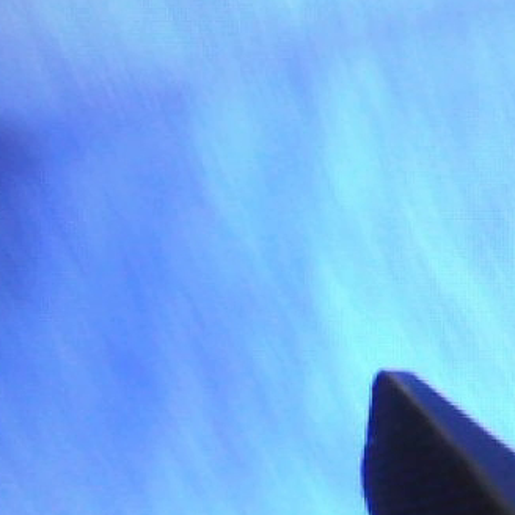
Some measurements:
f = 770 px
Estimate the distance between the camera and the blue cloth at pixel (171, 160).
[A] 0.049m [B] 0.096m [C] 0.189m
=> [C]
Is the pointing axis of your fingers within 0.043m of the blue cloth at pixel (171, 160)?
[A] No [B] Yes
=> [B]
